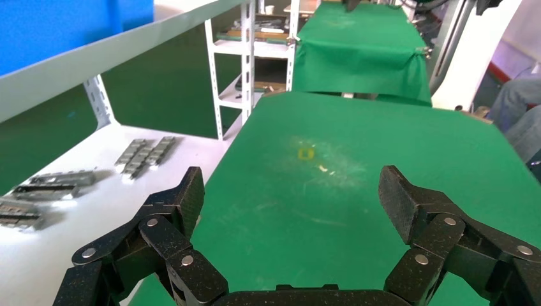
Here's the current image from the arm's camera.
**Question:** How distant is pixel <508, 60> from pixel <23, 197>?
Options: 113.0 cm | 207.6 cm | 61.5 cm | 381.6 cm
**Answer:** 381.6 cm

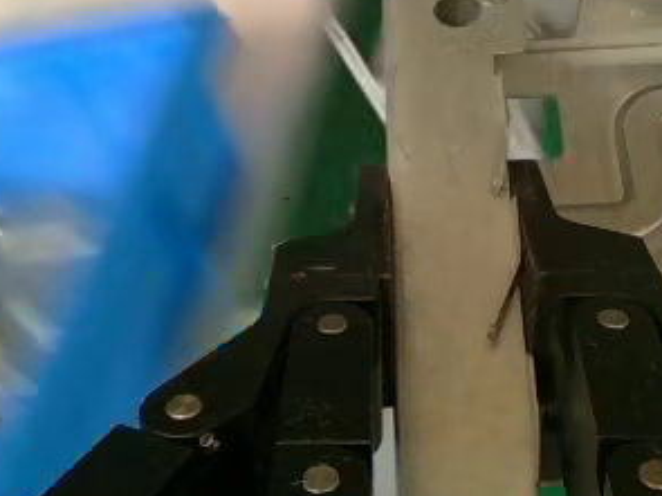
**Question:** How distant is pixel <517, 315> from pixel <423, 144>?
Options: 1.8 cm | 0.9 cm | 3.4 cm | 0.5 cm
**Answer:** 3.4 cm

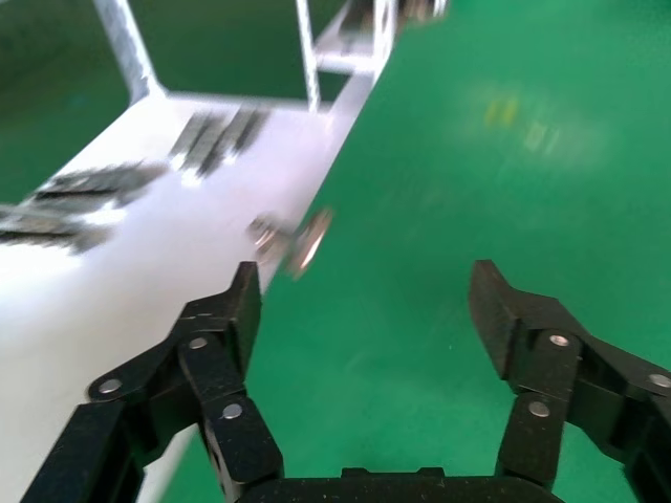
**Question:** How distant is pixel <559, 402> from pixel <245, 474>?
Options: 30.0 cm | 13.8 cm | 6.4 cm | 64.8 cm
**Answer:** 6.4 cm

